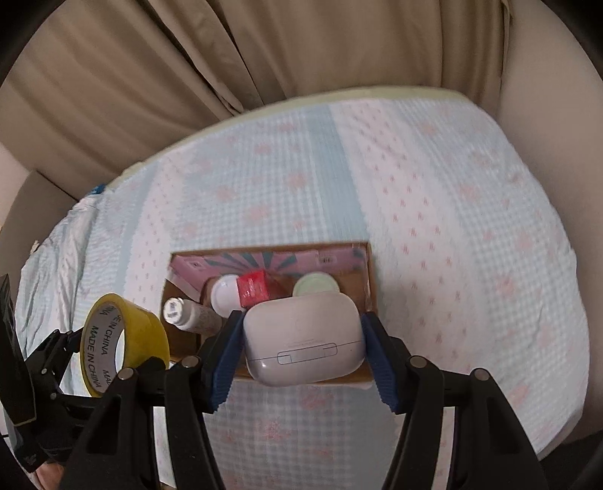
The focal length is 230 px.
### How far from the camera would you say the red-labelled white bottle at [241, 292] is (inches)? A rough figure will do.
11 in

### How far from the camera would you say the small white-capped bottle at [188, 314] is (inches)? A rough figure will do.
12 in

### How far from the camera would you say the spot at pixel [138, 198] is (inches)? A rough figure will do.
23 in

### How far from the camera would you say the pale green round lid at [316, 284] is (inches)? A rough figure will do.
12 in

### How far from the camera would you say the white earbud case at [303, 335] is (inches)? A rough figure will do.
4 in

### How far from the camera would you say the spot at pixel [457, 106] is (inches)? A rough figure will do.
18 in

